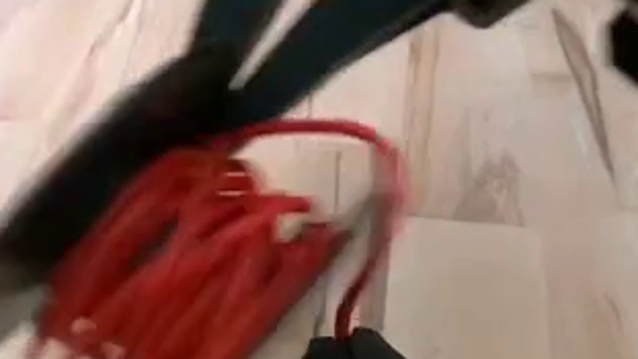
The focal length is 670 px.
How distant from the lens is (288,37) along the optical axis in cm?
11.7

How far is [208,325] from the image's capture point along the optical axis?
0.347ft

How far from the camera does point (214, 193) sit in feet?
0.365

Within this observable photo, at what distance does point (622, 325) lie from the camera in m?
0.186

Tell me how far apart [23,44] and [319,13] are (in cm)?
21.9

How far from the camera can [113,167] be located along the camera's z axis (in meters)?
0.101

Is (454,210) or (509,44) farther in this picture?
(509,44)

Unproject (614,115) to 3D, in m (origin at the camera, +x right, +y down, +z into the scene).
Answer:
(0.106, -0.022, 0.248)

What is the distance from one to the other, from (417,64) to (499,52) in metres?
0.034

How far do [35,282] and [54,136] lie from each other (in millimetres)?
160

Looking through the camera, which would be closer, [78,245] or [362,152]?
[78,245]

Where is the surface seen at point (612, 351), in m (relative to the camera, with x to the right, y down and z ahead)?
(0.079, 0.047, 0.180)

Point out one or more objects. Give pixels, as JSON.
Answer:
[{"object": "red cord", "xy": [185, 277]}]

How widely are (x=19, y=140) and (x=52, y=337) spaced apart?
16.4 cm

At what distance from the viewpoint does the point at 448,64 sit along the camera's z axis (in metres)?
0.273

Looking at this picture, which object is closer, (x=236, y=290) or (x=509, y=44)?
(x=236, y=290)

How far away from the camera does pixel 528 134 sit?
0.795 feet

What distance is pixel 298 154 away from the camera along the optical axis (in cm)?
23.8
